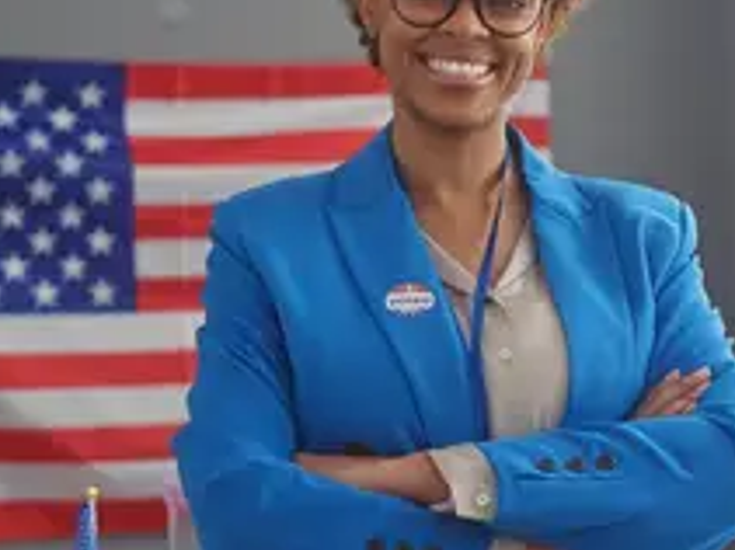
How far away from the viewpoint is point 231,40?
3.89 m

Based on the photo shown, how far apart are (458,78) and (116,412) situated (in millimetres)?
2161

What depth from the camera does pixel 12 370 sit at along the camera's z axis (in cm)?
372

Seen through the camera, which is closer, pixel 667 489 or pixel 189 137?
pixel 667 489

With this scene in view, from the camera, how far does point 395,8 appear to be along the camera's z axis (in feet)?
5.76

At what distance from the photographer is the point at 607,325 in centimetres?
176

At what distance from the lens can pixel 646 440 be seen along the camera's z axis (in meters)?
1.71

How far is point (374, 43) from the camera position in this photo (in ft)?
5.97

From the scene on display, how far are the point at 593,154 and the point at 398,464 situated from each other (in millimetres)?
2607

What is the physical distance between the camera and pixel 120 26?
3.80 meters

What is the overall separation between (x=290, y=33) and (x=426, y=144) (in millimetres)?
2176

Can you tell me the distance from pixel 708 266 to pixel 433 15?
2572mm

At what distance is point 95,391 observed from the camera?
376cm

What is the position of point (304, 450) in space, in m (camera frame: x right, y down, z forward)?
(-0.06, 0.16, 1.75)

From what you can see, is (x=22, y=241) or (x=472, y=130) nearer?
(x=472, y=130)

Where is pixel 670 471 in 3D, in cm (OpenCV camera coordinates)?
(27, 18, 170)

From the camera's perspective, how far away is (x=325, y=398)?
1710mm

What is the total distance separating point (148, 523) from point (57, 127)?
0.80 m

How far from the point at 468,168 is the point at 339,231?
0.50ft

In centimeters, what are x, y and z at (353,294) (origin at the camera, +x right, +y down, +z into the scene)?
(-1, 2, 171)
